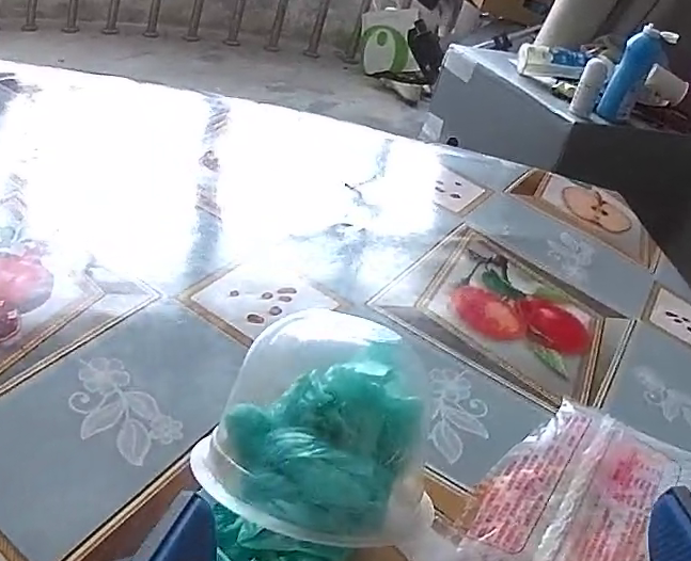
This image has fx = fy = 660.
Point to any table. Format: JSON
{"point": [27, 251]}
